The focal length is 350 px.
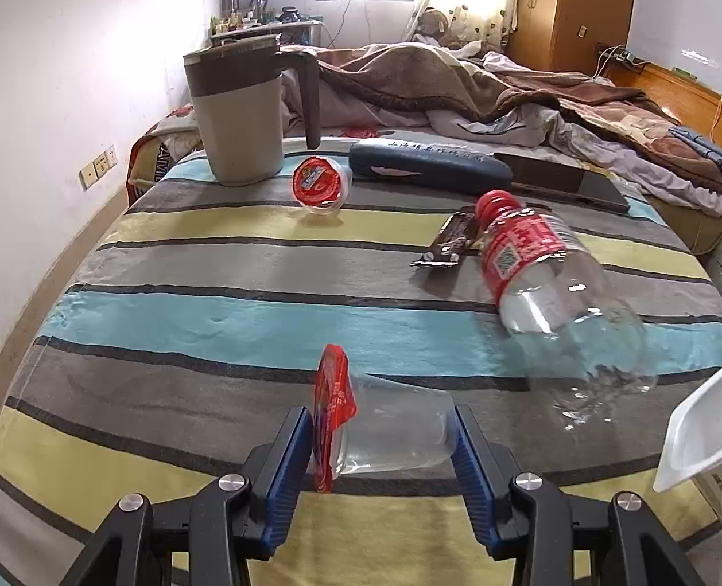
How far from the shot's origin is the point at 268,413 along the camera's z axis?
0.484ft

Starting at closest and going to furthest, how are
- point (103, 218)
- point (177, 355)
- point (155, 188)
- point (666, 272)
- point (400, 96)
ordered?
point (177, 355) < point (666, 272) < point (155, 188) < point (400, 96) < point (103, 218)

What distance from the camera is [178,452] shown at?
130 millimetres

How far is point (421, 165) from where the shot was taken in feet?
0.954

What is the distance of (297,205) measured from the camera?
272 mm

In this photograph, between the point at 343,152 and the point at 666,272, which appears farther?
the point at 343,152

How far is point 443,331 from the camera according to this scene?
18.3 centimetres

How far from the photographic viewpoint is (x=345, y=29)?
2.162 metres

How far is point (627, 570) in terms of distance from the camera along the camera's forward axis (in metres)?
0.036

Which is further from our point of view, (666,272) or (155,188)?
(155,188)

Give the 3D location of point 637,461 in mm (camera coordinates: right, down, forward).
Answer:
(137, 82, 120)

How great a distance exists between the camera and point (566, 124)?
0.717 meters

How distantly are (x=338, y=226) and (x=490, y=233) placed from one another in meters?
0.113

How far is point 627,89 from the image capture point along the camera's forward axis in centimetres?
112.2

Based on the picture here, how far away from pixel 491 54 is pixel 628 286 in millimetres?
1905

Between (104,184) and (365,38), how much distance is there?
2.135 m

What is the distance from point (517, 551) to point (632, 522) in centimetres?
2.8

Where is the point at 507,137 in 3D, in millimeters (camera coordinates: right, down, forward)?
(327, -364, 704)

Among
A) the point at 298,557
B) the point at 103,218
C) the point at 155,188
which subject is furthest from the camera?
the point at 103,218

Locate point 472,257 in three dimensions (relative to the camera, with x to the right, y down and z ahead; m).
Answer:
(0.074, -0.025, 0.229)

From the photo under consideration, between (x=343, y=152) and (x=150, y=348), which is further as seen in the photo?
(x=343, y=152)

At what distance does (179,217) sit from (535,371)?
28.4 cm
